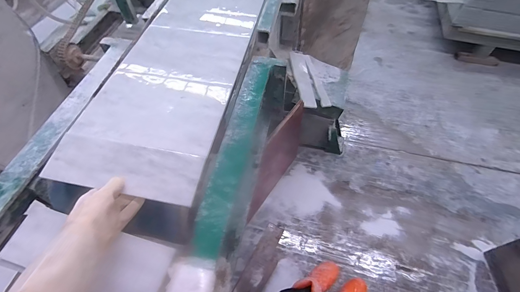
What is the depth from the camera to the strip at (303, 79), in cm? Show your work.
Edge pixels: (294, 51), (311, 108)
Physical size parallel to the image plane: about 26.0 cm
Size in pixels = sqrt((311 - 294)^2 + (108 - 51)^2) = 59 px
Focal length: about 270 px
Distance = focal length * physical size / size in pixels = 270 * 26.0 / 59 = 119.0 cm
